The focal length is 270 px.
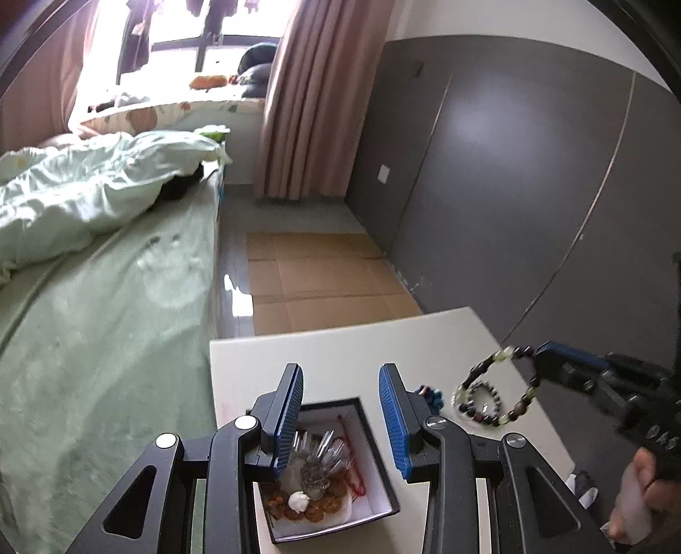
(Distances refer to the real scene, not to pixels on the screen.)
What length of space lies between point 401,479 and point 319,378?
14.9 cm

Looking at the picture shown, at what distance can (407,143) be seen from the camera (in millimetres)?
1157

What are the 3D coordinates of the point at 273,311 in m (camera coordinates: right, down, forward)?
(-0.241, 0.122, 0.955)

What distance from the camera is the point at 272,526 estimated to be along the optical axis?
0.152 metres

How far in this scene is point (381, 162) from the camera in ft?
4.519

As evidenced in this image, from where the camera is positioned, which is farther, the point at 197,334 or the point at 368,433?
the point at 197,334

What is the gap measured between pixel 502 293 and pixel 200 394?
0.832 m

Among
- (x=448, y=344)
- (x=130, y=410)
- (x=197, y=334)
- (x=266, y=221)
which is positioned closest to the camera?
(x=130, y=410)

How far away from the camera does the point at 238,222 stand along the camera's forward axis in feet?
4.532

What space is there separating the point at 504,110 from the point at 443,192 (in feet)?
1.372

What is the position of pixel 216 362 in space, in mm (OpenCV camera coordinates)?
(-143, 96, 280)

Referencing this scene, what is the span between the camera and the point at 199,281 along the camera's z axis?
0.398 metres

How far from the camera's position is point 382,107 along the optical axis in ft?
4.306

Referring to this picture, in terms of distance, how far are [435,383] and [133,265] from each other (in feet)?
1.680

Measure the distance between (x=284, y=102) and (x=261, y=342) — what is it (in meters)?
1.374

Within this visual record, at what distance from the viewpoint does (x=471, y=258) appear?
871 millimetres

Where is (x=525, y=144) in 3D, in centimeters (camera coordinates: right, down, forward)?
(55.0, -41.1, 60.9)

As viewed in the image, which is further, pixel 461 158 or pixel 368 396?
pixel 461 158

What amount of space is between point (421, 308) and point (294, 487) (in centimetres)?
102.5

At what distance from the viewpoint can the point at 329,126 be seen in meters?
1.413

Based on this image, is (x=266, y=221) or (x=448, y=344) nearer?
(x=448, y=344)

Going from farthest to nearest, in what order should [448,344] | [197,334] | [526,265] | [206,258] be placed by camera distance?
[526,265] > [206,258] > [448,344] > [197,334]

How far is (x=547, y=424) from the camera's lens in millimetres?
282
